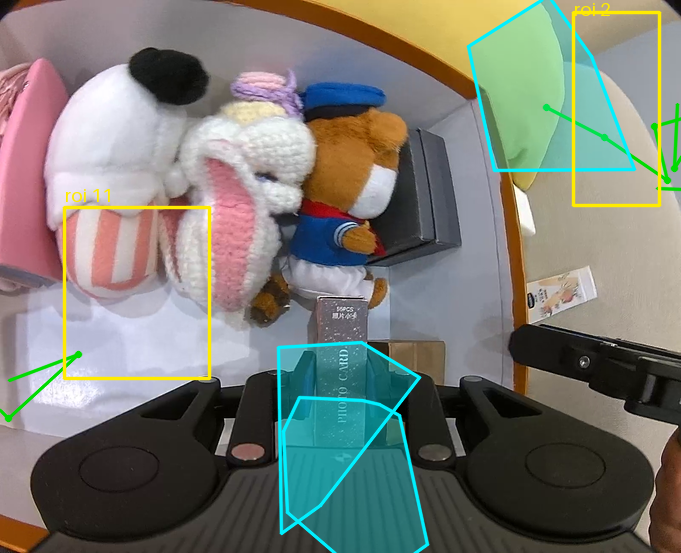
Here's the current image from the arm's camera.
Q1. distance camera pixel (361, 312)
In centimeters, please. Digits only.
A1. 13

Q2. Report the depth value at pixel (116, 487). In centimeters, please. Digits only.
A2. 4

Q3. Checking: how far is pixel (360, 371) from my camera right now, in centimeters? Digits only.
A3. 13

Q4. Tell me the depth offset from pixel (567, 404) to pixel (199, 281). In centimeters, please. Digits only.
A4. -17

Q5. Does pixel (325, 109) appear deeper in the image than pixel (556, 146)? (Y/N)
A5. N

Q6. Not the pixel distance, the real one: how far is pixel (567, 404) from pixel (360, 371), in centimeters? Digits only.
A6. 35

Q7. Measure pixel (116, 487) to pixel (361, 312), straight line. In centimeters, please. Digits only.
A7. 11

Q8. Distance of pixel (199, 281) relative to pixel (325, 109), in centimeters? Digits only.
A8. 11

